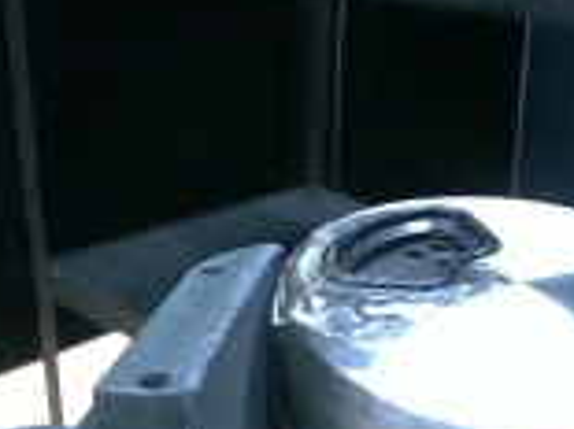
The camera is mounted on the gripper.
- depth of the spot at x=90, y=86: 120.8 centimeters.
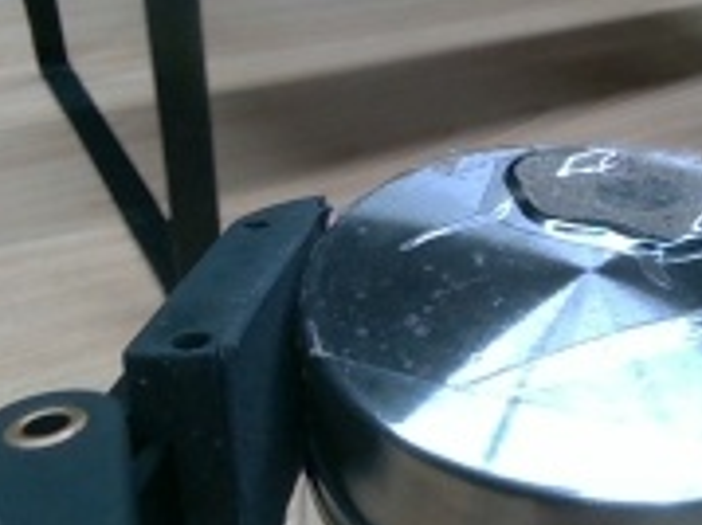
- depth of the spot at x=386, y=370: 7.2 centimeters.
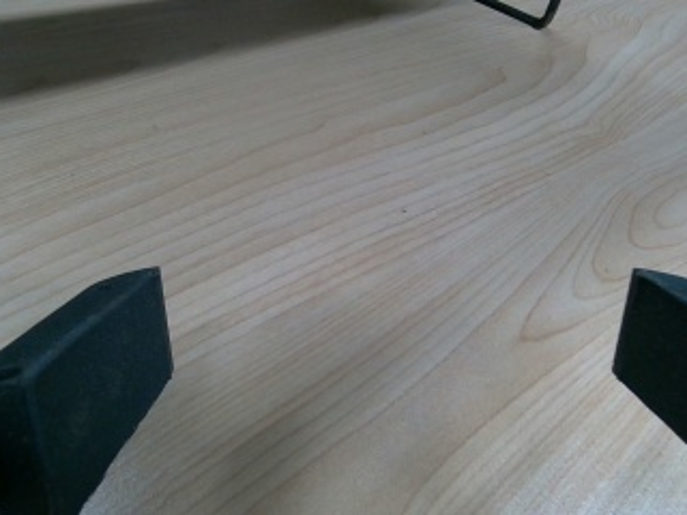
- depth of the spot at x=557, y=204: 19.2 centimeters.
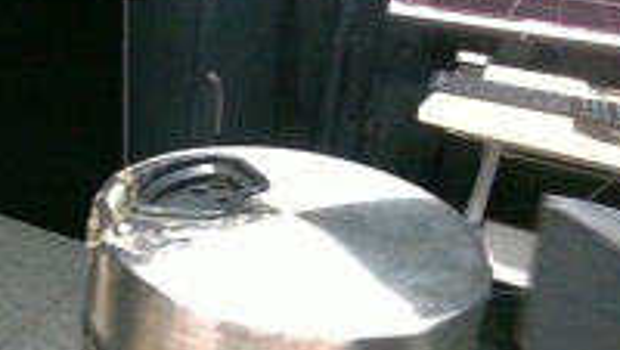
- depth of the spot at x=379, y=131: 189.7 centimeters.
